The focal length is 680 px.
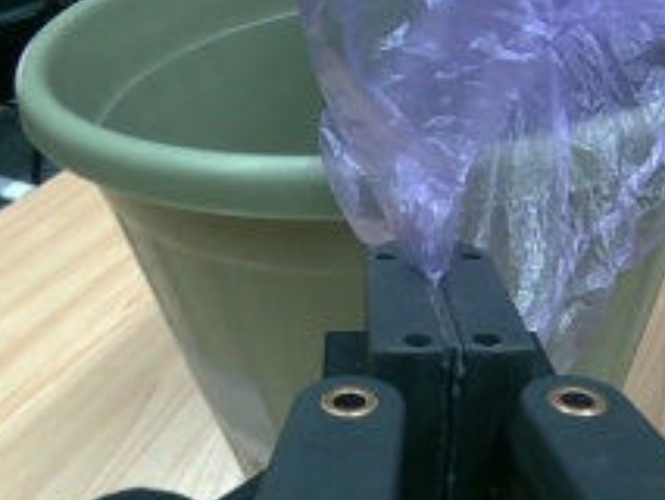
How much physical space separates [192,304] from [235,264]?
0.031m

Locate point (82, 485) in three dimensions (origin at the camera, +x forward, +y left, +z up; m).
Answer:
(0.314, 0.116, -0.110)

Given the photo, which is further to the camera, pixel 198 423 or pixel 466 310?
pixel 198 423

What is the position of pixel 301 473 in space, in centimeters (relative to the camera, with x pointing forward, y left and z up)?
(6.1, 0.3, -2.1)

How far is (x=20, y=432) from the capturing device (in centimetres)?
34.7

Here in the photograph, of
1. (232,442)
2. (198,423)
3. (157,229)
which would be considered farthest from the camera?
(198,423)

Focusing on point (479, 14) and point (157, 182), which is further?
point (157, 182)

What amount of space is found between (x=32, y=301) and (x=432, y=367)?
1.348 ft

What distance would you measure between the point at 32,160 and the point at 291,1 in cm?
199.5

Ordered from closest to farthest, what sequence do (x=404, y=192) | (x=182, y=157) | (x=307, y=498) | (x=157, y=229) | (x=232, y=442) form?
(x=307, y=498)
(x=404, y=192)
(x=182, y=157)
(x=157, y=229)
(x=232, y=442)

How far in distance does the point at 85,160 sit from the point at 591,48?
104 millimetres

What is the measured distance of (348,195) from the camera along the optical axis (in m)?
0.107

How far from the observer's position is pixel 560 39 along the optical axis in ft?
0.391

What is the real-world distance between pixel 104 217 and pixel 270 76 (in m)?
0.259

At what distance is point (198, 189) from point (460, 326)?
6.7cm

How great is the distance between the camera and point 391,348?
80 mm

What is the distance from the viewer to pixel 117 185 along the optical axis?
0.469ft

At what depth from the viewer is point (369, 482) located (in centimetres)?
6.0

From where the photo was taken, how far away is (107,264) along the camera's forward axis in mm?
463

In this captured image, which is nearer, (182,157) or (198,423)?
(182,157)

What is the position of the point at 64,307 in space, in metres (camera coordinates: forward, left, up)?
(0.427, 0.167, -0.036)

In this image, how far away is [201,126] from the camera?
28.6cm

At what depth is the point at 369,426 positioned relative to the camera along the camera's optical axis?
6.8cm
